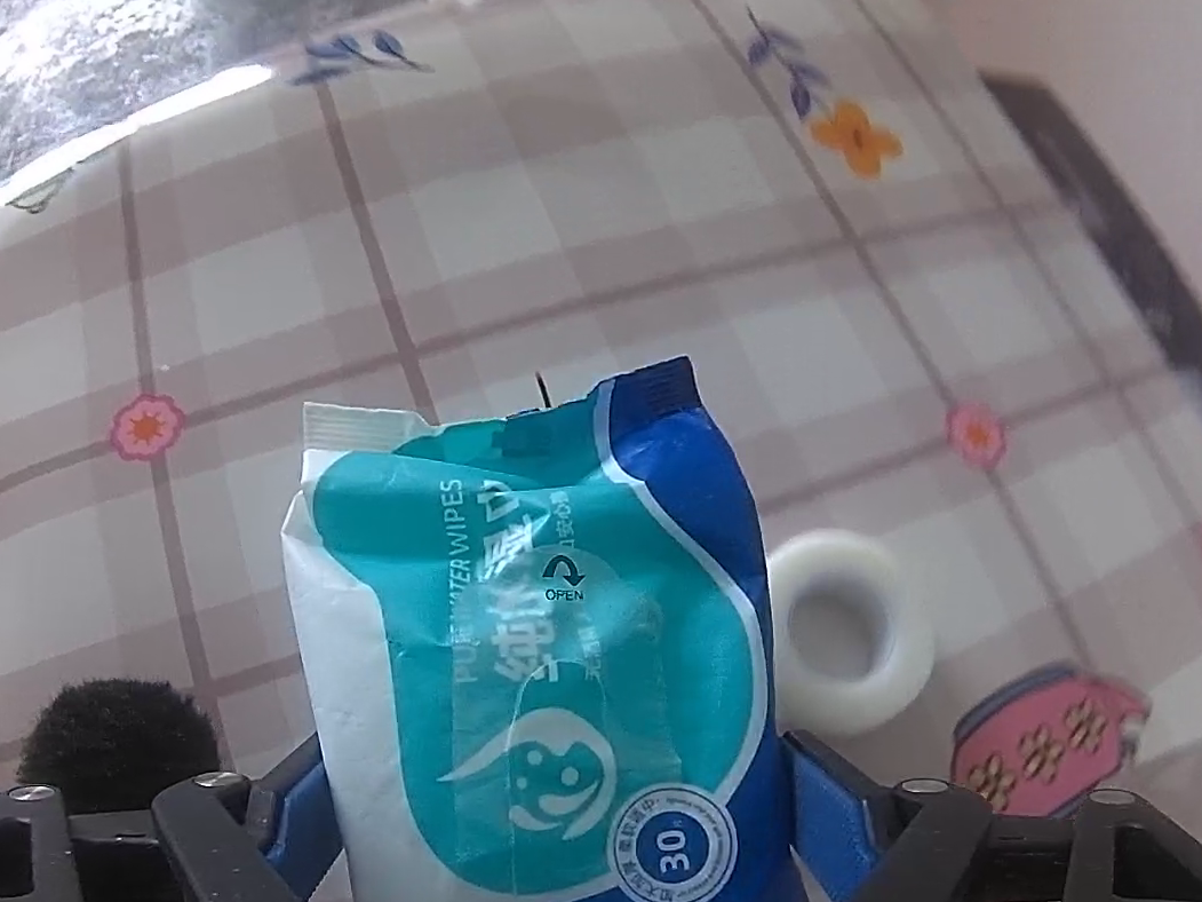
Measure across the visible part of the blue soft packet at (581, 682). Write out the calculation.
True size ~ 6.8 cm
Endpoints: (314, 717), (769, 659)
Size in pixels = sqrt((769 - 314)**2 + (717 - 659)**2) = 459 px
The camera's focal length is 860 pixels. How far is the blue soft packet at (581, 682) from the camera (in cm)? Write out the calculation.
Depth = focal length * true size / size in pixels = 860 * 6.8 / 459 = 12.7 cm
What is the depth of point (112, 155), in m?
0.239
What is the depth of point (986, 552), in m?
0.209
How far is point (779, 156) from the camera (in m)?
0.255
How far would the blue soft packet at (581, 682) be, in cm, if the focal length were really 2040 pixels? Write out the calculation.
Depth = focal length * true size / size in pixels = 2040 * 6.8 / 459 = 30.2 cm
